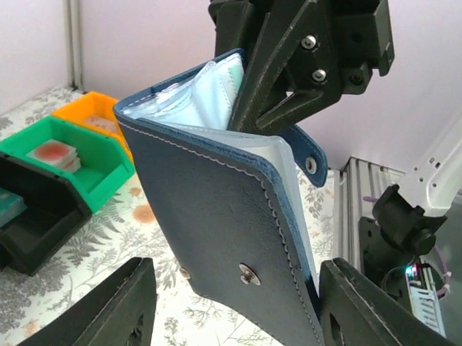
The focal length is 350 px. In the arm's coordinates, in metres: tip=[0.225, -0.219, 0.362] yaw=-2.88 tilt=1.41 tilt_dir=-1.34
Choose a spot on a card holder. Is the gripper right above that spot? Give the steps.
Card holder: pixel (214, 187)
Where the gripper would land: below the picture
Offset right in the picture ≈ -0.010 m
Offset up in the picture ≈ 0.021 m
Picture right, in the arm's axes = (cos(yaw), sin(yaw)) = (cos(-2.88), sin(-2.88)) = (-0.966, -0.259)
Picture up, in the arm's axes = (-sin(yaw), cos(yaw)) = (0.259, -0.966)
Move = offset right × picture right + offset up × picture up = -0.010 × (-0.966, -0.259) + 0.021 × (0.259, -0.966) = (0.015, -0.018) m
Target = tip + move = (0.225, -0.219) + (0.015, -0.018) = (0.240, -0.237) m
Distance to move = √(0.015² + (-0.018)²) = 0.023 m
Lined up (within 0.02 m)? 0.023 ≥ 0.02, so no
